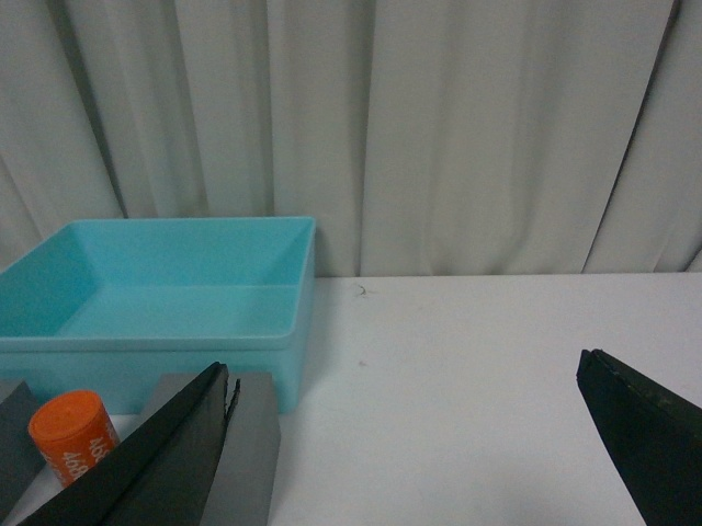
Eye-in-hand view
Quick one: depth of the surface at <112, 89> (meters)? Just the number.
0.492

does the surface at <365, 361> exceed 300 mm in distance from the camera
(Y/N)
Y

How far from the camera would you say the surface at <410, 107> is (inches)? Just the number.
18.9

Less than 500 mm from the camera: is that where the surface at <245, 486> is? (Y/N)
Y

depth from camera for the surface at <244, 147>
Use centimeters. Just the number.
51.7

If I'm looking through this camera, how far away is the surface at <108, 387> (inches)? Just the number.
15.5

